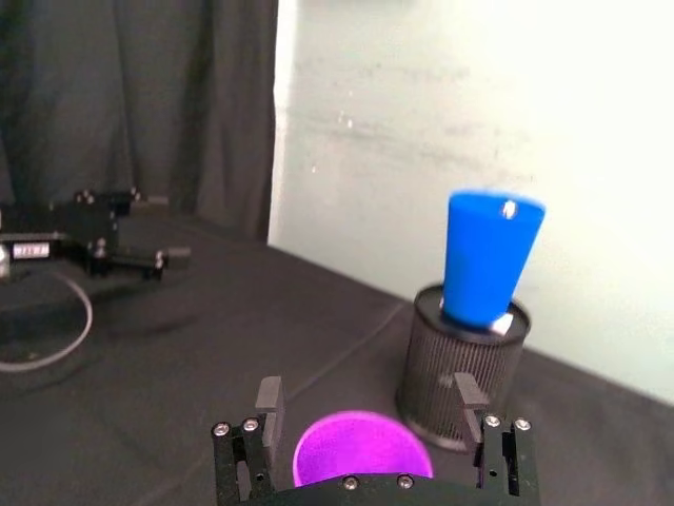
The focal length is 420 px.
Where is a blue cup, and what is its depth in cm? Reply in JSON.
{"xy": [492, 231], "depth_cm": 25.1}
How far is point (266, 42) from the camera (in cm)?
88.4
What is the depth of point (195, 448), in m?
0.28
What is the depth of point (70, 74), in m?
0.68
